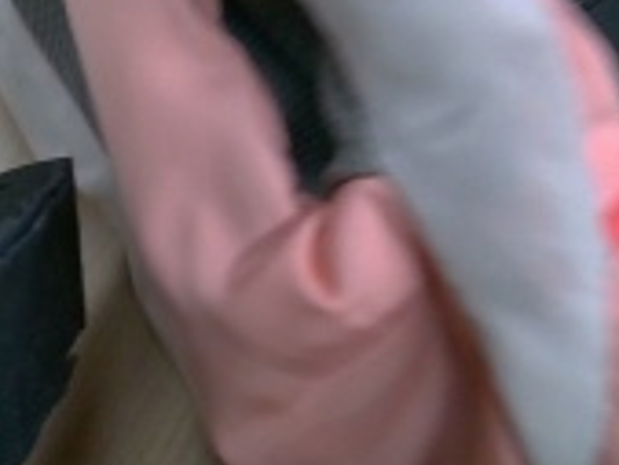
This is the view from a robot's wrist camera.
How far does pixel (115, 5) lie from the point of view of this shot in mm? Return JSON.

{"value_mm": 79}

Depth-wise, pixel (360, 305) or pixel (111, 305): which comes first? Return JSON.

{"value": "pixel (360, 305)"}

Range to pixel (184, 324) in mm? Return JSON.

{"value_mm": 77}

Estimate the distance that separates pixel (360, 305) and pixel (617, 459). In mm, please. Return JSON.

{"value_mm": 28}

